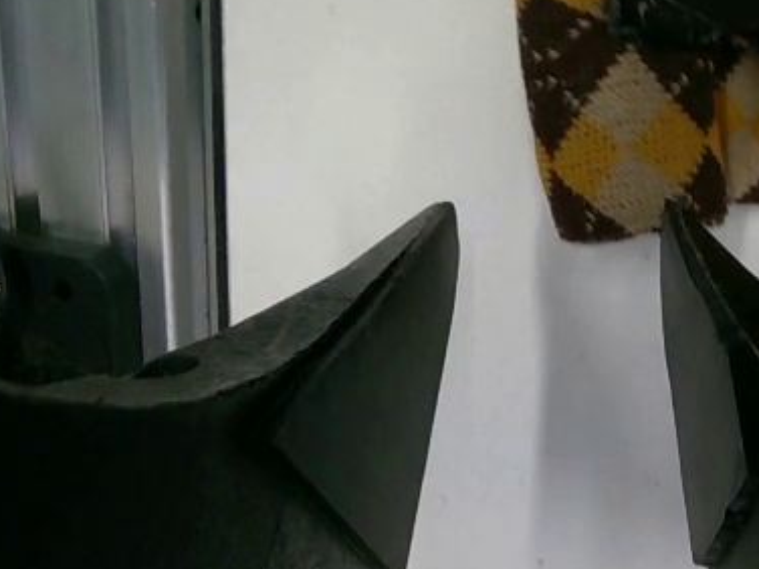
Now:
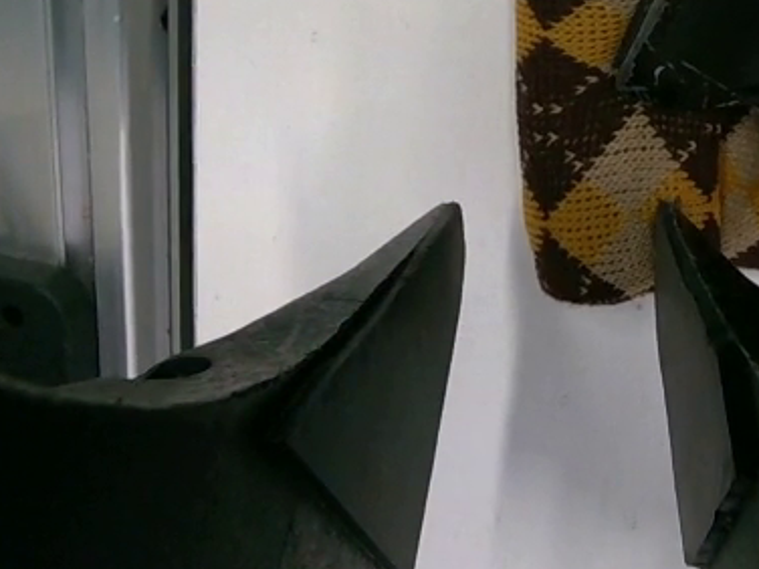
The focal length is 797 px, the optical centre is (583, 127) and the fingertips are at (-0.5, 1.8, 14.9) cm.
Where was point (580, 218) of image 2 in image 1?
[580, 154]
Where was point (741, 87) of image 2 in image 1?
[720, 17]
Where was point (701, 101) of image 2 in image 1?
[687, 36]
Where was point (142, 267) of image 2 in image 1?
[180, 243]
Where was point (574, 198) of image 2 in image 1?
[573, 135]
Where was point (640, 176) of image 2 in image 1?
[635, 109]
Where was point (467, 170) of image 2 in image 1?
[480, 128]
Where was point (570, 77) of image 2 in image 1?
[563, 22]
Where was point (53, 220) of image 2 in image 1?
[99, 205]
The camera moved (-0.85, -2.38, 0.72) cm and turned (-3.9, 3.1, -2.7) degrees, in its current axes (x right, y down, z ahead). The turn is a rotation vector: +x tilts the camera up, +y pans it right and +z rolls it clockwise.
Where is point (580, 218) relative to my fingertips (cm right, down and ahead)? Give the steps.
Match in image 1: (580, 154)
Lens distortion: small
Corrected for the turn = (580, 154) rotated by (3.9, -3.1, 2.7) degrees = (537, 99)
Disparity in y = 99 - 218 = -119 px
Pixels from centre = 99 - 127 = -28 px
Depth = (focal length * move down - pixels from centre * move ahead) / disparity = (797 * (-2.38) - (-28) * 0.72) / (-119) = (-1896.86 - (-20.16)) / (-119) = -1876.7 / (-119) = 15.8 cm
Right of the camera = (x - centre x) * depth / focal length = (580 - 583) * 15.8 / 797 = -0.1 cm
Down from the camera = (y - centre y) * depth / focal length = (218 - 127) * 15.8 / 797 = 1.8 cm
From the fingertips = (right, down, depth) - fingertips = (-0.1, 1.8, 15.8) - (-0.5, 1.8, 14.9) = (0.4, 0.0, 0.9) cm
Would the fingertips close on that exact spot? maybe
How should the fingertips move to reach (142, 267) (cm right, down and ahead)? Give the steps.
Match in image 1: (180, 243)
Lens distortion: small
Corrected for the turn = (180, 243) rotated by (3.9, -3.1, 2.7) degrees = (123, 170)
Disparity in y = 170 - 267 = -97 px
Pixels from centre = 170 - 127 = 43 px
Depth = (focal length * move down - pixels from centre * move ahead) / disparity = (797 * (-2.38) - 43 * 0.72) / (-97) = (-1896.86 - 30.96) / (-97) = -1927.82 / (-97) = 19.9 cm
Right of the camera: about -11.2 cm
Down from the camera: about 3.5 cm
From the fingertips = (right, down, depth) - fingertips = (-11.2, 3.5, 19.9) - (-0.5, 1.8, 14.9) = (-10.7, 1.7, 5.0) cm
Would the fingertips close on that exact spot? no
